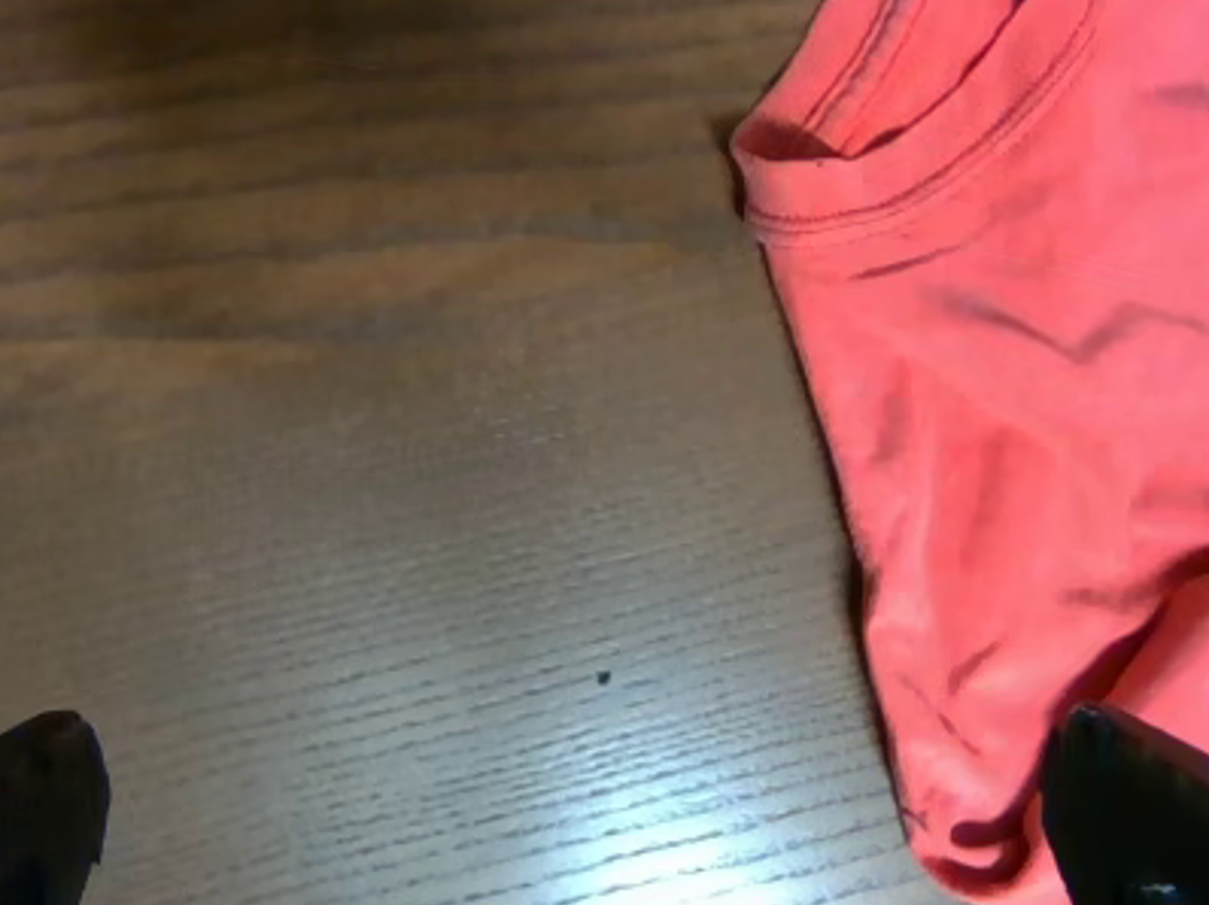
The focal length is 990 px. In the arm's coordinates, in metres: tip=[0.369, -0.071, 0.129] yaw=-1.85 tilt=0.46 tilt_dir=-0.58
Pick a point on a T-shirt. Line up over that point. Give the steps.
T-shirt: at (1140, 138)
Going straight down, the gripper lands at: (486, 541)
Gap right in the image ≈ 0.161 m
Gap up in the image ≈ 0.101 m
Image right, in the arm's axes = (cos(yaw), sin(yaw)) = (cos(-1.85), sin(-1.85)) = (-0.276, -0.961)
Image up, in the arm's axes = (-sin(yaw), cos(yaw)) = (0.961, -0.276)
Move = gap right · image right + gap up · image up = 0.161 · (-0.276, -0.961) + 0.101 · (0.961, -0.276) = (0.053, -0.183) m
New position = tip + move = (0.369, -0.071) + (0.053, -0.183) = (0.422, -0.254) m
Distance to move = √(0.053² + (-0.183)²) = 0.191 m
Lined up to begin with (within 0.02 m)? 0.191 ≥ 0.02, so no
